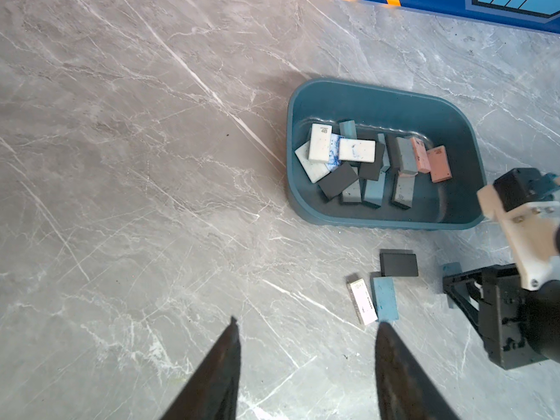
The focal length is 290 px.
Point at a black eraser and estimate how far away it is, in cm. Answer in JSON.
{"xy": [398, 262], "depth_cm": 34.4}
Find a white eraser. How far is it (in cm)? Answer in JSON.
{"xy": [362, 301], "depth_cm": 31.5}
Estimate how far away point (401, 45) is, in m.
0.493
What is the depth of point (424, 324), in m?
0.335
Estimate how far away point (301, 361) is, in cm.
29.1
